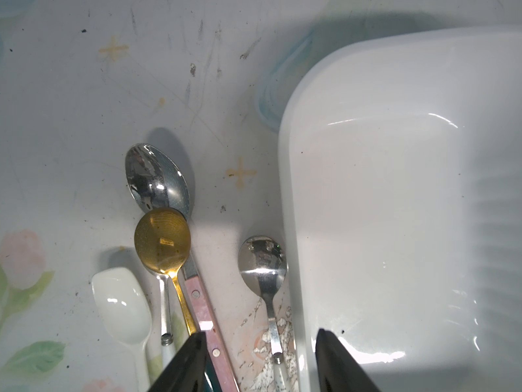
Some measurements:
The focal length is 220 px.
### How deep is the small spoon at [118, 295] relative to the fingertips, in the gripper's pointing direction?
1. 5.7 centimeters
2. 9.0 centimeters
1

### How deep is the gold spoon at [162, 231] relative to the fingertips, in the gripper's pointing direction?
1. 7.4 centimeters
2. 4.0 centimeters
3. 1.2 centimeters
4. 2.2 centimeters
1

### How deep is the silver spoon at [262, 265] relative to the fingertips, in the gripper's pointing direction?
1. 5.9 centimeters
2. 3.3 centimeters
1

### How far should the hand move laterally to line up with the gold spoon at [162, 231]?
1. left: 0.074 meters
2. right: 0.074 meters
1

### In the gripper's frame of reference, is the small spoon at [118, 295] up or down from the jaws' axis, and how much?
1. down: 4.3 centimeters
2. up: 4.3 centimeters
1

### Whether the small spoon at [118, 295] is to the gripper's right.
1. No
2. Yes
1

